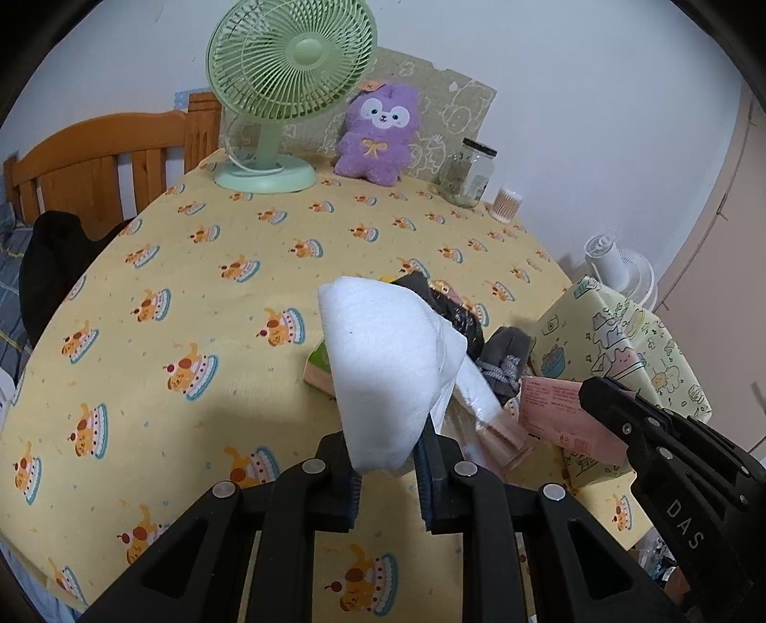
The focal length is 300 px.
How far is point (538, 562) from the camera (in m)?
0.050
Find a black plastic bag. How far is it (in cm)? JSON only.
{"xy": [464, 321], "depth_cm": 21.5}
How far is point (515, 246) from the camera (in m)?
0.486
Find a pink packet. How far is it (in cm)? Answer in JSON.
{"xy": [551, 414], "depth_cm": 14.8}
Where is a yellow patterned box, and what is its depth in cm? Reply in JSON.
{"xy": [594, 331], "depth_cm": 18.8}
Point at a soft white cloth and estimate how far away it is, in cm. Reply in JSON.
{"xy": [395, 353], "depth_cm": 9.3}
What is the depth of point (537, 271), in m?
0.437
